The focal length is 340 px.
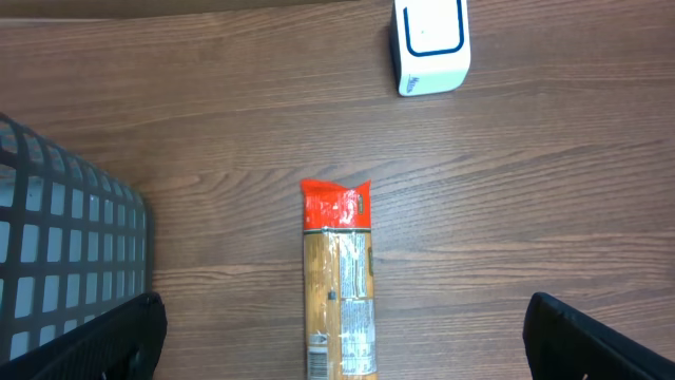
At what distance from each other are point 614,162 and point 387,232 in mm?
330

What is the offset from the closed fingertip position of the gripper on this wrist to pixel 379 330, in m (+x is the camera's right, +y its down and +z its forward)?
(0.050, 0.141, 0.332)

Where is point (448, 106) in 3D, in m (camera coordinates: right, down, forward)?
(0.154, -0.121, 0.485)

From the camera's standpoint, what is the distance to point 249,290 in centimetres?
43.8

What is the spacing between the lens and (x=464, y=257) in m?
0.443

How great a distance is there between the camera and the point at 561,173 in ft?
1.522

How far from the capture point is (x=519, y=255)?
1.452 feet

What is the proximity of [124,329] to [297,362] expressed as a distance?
38.6 cm

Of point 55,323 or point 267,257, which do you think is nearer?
point 55,323

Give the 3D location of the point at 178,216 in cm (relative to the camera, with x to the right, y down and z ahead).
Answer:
(-21.7, 3.4, 45.8)

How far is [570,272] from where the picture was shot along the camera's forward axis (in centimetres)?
43.7

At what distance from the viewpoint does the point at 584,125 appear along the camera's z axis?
478 millimetres

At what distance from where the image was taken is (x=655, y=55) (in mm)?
498

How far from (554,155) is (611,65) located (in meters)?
0.170

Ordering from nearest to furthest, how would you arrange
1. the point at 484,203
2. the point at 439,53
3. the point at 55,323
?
the point at 55,323 → the point at 439,53 → the point at 484,203

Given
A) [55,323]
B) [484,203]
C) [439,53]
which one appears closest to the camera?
[55,323]

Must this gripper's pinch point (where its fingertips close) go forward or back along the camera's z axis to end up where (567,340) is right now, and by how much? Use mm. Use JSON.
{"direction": "back", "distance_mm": 21}

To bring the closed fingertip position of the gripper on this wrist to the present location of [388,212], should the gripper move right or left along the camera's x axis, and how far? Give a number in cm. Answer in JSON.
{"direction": "right", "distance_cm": 6.5}

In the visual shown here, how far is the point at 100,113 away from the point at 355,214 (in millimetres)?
396

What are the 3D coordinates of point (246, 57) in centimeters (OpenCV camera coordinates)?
(-13.9, -19.7, 50.4)

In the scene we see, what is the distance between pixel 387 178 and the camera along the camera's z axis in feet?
1.526

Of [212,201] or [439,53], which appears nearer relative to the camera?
[439,53]

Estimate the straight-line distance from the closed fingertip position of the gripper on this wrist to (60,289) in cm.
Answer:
27.7

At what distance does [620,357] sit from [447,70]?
1.395ft

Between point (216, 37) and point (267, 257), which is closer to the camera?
point (267, 257)

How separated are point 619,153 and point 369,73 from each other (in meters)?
0.365

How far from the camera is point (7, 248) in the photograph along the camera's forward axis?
21.9 centimetres
